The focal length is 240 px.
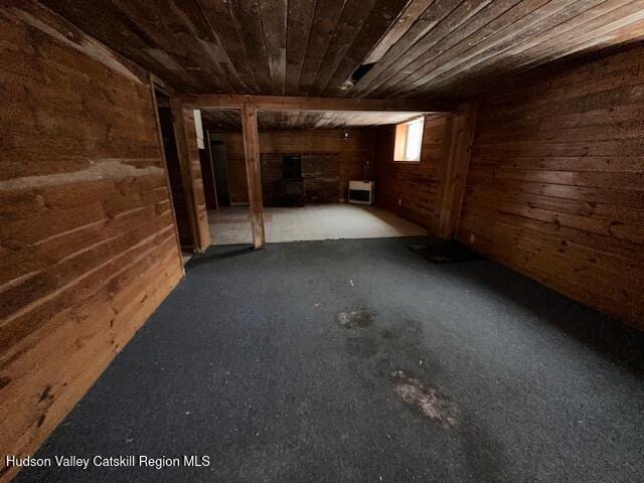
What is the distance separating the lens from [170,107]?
10.1ft

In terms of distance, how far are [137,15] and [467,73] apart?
2766 millimetres

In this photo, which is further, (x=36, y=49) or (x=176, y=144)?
(x=176, y=144)

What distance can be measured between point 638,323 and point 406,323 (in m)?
1.78

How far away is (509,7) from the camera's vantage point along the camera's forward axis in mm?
1396

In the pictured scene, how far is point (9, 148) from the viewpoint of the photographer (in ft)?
3.51

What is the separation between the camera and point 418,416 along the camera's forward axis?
4.24ft

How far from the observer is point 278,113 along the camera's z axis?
16.1ft

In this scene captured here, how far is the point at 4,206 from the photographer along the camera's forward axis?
103cm

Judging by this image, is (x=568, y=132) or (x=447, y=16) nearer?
(x=447, y=16)

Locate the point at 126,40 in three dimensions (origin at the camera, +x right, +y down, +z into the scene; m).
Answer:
(-1.37, -1.41, 1.71)

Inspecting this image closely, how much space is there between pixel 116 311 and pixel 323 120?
17.5ft

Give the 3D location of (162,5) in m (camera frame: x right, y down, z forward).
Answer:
(-0.87, -1.29, 1.34)

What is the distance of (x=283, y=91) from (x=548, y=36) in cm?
249

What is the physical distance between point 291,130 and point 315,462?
749 cm

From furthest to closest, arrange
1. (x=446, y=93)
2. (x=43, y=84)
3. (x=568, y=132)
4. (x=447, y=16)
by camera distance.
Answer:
(x=446, y=93) → (x=568, y=132) → (x=447, y=16) → (x=43, y=84)

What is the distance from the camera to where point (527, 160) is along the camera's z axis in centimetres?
273

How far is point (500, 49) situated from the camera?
192 centimetres

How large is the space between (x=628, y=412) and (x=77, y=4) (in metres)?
3.65

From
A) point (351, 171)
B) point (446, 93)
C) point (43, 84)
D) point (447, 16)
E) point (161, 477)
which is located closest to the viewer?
point (161, 477)

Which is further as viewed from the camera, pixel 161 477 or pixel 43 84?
pixel 43 84

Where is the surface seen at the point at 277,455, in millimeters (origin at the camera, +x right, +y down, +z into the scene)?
(-205, 980, 1123)

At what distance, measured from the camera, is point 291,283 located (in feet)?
8.95
